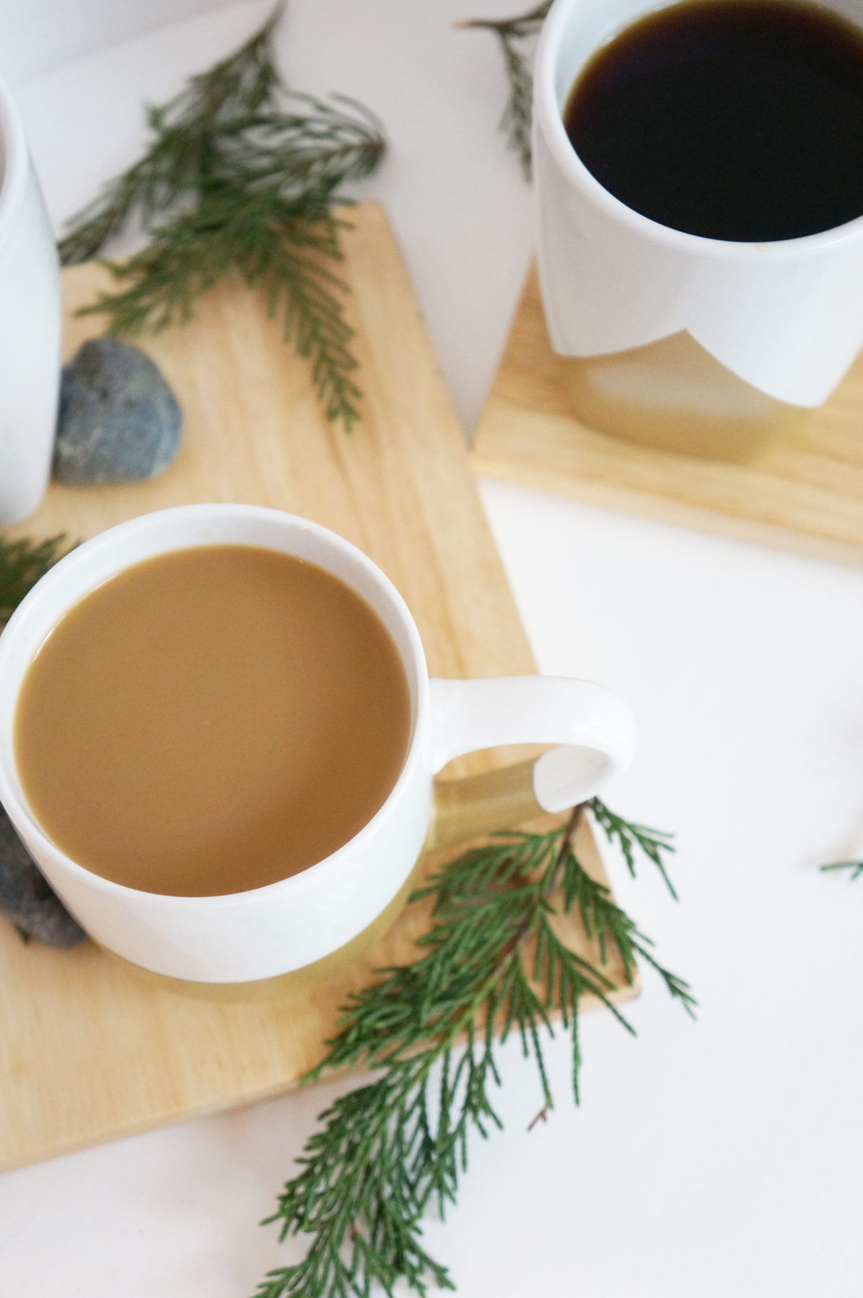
> Can the hand, opened 200 millimeters, get around the evergreen branch near (239, 210)? (yes/no)
Yes.
> What gripper opening do I need for the speckled gray rock near (115, 415)?
30 millimeters.
> open gripper how much for the brown coffee liquid near (213, 720)?
77 millimeters.
> Say how far the evergreen branch near (239, 210) is from the curved mug handle loop near (522, 723).
191 millimeters.
> How far away does the speckled gray rock near (115, 415) sit from the point where this was shot?
422 millimeters.
